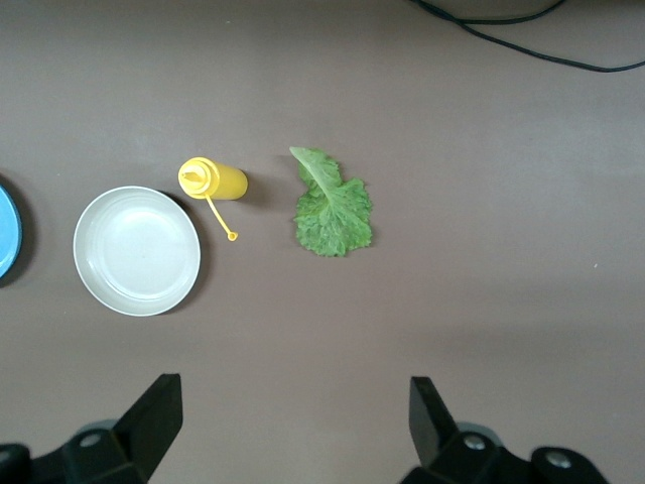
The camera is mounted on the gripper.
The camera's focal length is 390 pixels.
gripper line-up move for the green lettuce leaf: 3 cm to the right, 6 cm up
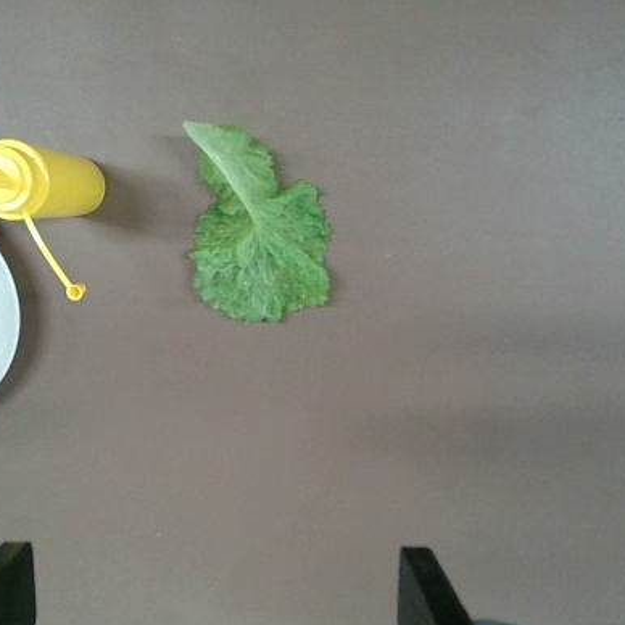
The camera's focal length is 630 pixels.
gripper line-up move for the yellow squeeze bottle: 13 cm to the left, 12 cm up
